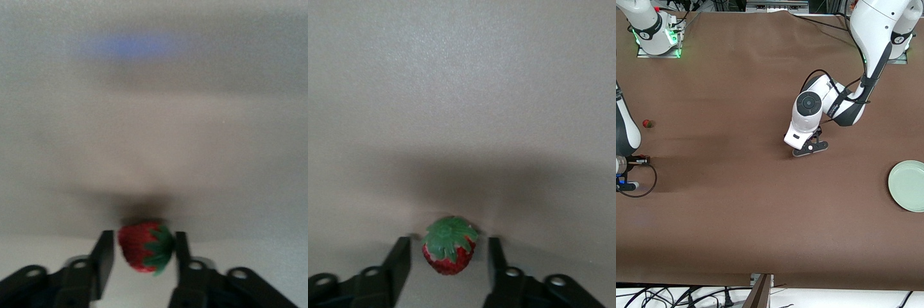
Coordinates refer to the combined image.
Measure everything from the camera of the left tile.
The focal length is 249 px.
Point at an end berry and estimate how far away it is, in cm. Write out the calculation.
Location: (144, 247)
Opposite edges: (141, 222), (153, 273)
Size in pixels = √((153 − 141)² + (273 − 222)²) = 52 px
Physical size ≈ 2.9 cm
Depth = focal length × physical size ÷ size in pixels = 249 × 2.9 ÷ 52 = 13.9 cm
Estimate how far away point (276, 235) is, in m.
0.167
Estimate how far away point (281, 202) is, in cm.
15.3
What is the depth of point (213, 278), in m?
0.112
